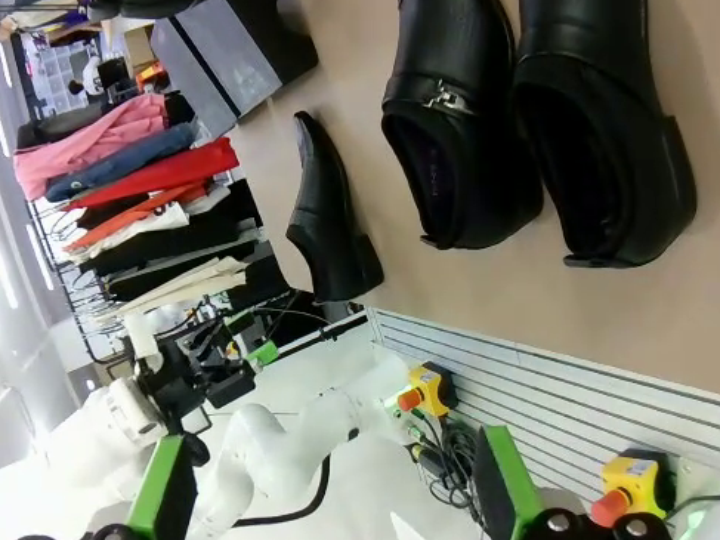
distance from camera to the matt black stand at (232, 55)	71.0 centimetres
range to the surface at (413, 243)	65.0 centimetres
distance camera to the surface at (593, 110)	25.0 centimetres
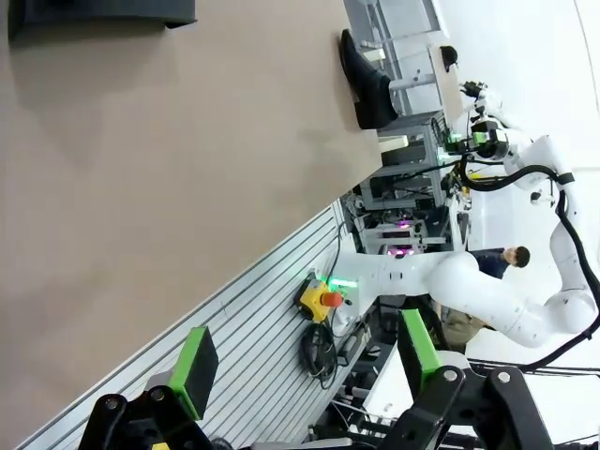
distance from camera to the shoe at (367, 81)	78.2 centimetres
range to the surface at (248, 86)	51.3 centimetres
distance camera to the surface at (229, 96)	47.7 centimetres
